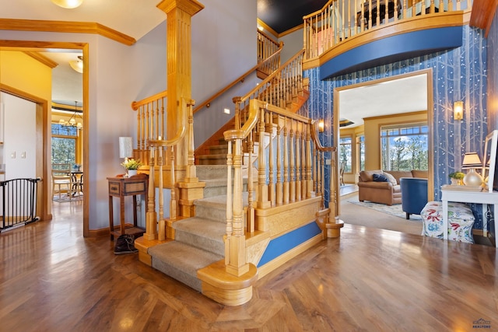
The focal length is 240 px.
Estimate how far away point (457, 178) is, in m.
3.36
